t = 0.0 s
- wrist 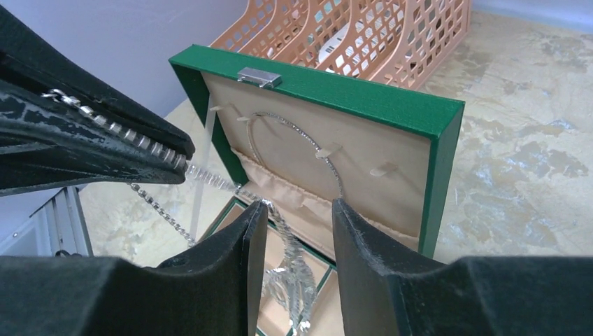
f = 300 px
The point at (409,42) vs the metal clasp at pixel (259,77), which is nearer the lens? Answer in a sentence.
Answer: The metal clasp at pixel (259,77) is closer to the camera.
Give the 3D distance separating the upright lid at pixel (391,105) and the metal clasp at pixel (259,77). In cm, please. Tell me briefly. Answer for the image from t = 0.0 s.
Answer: About 8.3cm apart.
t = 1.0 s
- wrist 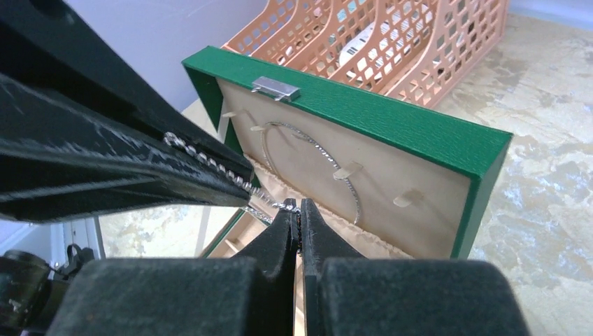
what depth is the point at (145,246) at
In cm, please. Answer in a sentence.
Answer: I'd estimate 46.2cm.
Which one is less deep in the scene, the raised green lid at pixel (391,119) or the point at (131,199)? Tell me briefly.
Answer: The point at (131,199), I think.
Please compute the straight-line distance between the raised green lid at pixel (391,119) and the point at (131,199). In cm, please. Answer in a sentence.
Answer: The distance is about 11.3cm.
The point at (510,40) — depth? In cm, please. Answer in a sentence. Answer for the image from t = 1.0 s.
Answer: That's 40.5cm.
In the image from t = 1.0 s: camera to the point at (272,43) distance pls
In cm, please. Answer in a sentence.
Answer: I'd say 47.5cm.
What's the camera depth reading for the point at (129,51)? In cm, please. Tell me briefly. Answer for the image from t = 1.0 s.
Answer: Roughly 53.6cm from the viewpoint.
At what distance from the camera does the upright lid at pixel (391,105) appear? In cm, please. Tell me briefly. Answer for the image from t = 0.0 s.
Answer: Roughly 14.6cm.
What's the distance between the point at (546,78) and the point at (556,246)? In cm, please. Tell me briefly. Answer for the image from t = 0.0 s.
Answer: Somewhere around 21.1cm.
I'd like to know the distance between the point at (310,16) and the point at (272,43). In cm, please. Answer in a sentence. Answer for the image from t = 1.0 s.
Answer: That's roughly 8.0cm.
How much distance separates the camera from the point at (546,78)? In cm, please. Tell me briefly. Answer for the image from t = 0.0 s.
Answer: 36.3cm or so.
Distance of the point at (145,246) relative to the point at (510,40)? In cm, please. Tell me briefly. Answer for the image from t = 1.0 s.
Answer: Close to 60.0cm.
